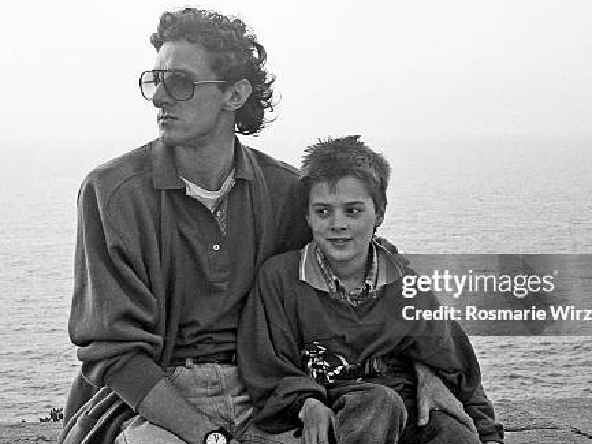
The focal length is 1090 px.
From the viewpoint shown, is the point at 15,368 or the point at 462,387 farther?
the point at 15,368

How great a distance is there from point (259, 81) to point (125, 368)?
80 centimetres

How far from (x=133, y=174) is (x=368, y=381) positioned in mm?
718

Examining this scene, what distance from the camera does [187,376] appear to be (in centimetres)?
249

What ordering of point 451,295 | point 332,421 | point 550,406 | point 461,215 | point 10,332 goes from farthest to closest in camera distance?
point 10,332, point 461,215, point 550,406, point 451,295, point 332,421

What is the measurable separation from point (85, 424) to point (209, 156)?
2.25 ft

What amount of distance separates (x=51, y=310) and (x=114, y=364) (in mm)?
9229

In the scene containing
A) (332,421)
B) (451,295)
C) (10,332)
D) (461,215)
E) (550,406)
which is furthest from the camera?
(10,332)

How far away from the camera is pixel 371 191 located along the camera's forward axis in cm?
255

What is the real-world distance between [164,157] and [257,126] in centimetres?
32

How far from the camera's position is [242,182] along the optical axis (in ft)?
8.63

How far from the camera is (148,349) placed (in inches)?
94.4

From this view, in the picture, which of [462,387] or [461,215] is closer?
[462,387]

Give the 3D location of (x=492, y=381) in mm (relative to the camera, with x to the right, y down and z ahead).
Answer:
(1239, 1007, 6882)

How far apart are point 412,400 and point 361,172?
1.78 feet

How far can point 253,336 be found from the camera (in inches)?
97.6

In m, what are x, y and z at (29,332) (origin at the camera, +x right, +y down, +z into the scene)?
(-2.58, 1.07, 10.62)

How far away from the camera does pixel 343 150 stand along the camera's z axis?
8.40 ft

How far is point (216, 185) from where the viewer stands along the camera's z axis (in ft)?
8.60

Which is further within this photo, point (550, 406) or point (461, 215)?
point (461, 215)

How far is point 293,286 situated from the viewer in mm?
2499

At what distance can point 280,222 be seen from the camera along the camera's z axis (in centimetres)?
267

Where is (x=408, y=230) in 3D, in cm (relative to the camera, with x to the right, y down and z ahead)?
(60, 4, 585)
